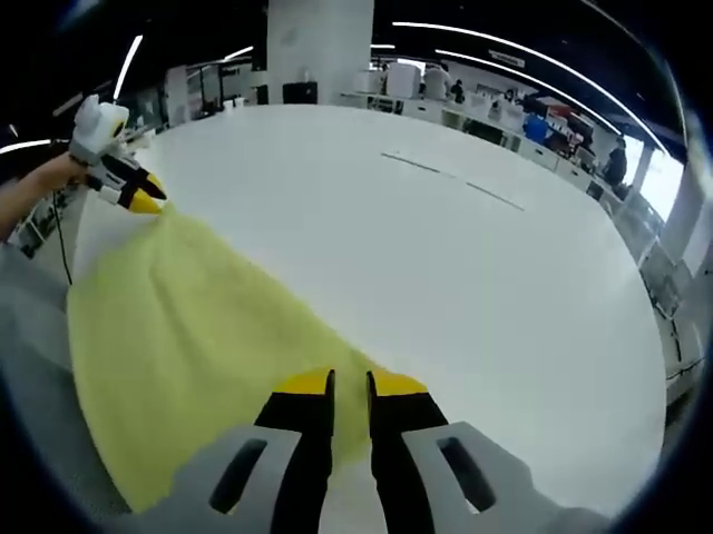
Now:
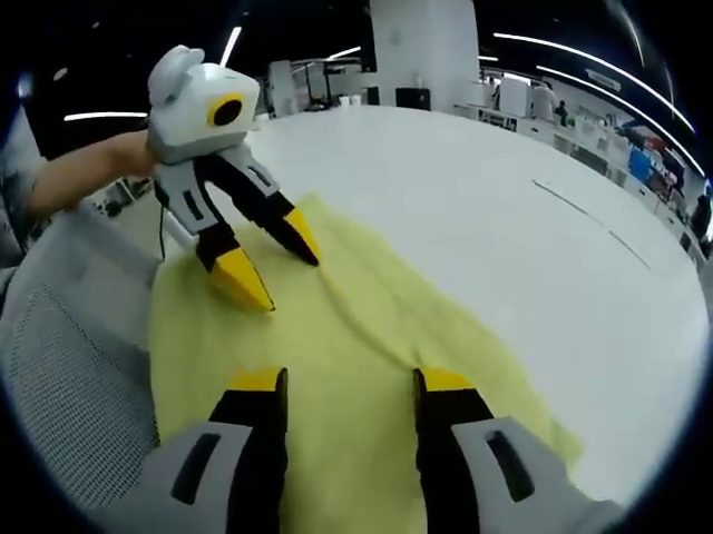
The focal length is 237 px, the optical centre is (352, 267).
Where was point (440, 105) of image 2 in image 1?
[327, 96]
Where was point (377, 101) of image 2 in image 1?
[265, 100]
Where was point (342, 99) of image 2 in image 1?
[226, 103]
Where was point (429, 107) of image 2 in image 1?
[316, 99]
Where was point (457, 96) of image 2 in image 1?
[344, 85]
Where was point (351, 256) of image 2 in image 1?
[191, 246]
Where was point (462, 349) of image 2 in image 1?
[259, 297]
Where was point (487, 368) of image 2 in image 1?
[279, 309]
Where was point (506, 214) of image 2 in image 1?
[334, 186]
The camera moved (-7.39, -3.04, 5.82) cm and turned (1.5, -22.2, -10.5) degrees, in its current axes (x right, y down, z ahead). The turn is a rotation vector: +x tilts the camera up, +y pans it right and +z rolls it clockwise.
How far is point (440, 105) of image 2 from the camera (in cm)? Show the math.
Match in image 1: (327, 96)
Lens distortion: too large to triangulate
Estimated depth ≈ 208.8 cm
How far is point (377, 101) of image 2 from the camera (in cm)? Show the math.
Match in image 1: (265, 100)
Lens distortion: too large to triangulate
Estimated depth ≈ 284.4 cm
